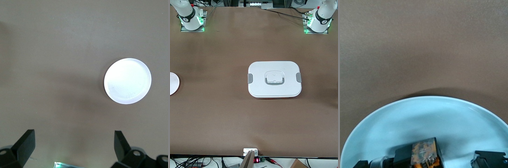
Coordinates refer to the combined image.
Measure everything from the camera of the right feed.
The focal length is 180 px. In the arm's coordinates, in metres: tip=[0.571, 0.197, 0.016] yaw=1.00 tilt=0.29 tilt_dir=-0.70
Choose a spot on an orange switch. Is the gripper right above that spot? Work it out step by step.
Orange switch: at (416, 166)
Spot straight below the gripper: (423, 163)
Error right in the image ≈ -0.004 m
Error up in the image ≈ 0.006 m
Image right, in the arm's axes = (cos(yaw), sin(yaw)) = (cos(1.00), sin(1.00)) = (0.540, 0.841)
Image up, in the arm's axes = (-sin(yaw), cos(yaw)) = (-0.841, 0.540)
Move = error right × image right + error up × image up = -0.004 × (0.540, 0.841) + 0.006 × (-0.841, 0.540) = (-0.007, 0.000) m
Goal = tip + move = (0.571, 0.197) + (-0.007, 0.000) = (0.564, 0.197) m
Distance to move = √((-0.007)² + 0.000²) = 0.007 m
Lined up (within 0.02 m)? 0.007 < 0.02, so yes
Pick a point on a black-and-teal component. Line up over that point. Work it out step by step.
Black-and-teal component: at (495, 166)
Spot straight below the gripper: (423, 163)
Error right in the image ≈ 0.066 m
Error up in the image ≈ -0.005 m
Image right, in the arm's axes = (cos(yaw), sin(yaw)) = (cos(1.00), sin(1.00)) = (0.540, 0.841)
Image up, in the arm's axes = (-sin(yaw), cos(yaw)) = (-0.841, 0.540)
Move = error right × image right + error up × image up = 0.066 × (0.540, 0.841) + (-0.005) × (-0.841, 0.540) = (0.040, 0.053) m
Goal = tip + move = (0.571, 0.197) + (0.040, 0.053) = (0.611, 0.250) m
Distance to move = √(0.040² + 0.053²) = 0.066 m
Lined up before the move (within 0.02 m)? 0.066 ≥ 0.02, so no
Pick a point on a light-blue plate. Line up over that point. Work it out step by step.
Light-blue plate: at (437, 117)
Spot straight below the gripper: (423, 163)
Error right in the image ≈ 0.014 m
Error up in the image ≈ 0.036 m
Image right, in the arm's axes = (cos(yaw), sin(yaw)) = (cos(1.00), sin(1.00)) = (0.540, 0.841)
Image up, in the arm's axes = (-sin(yaw), cos(yaw)) = (-0.841, 0.540)
Move = error right × image right + error up × image up = 0.014 × (0.540, 0.841) + 0.036 × (-0.841, 0.540) = (-0.023, 0.031) m
Goal = tip + move = (0.571, 0.197) + (-0.023, 0.031) = (0.548, 0.228) m
Distance to move = √((-0.023)² + 0.031²) = 0.039 m
Lined up before the move (within 0.02 m)? 0.039 ≥ 0.02, so no
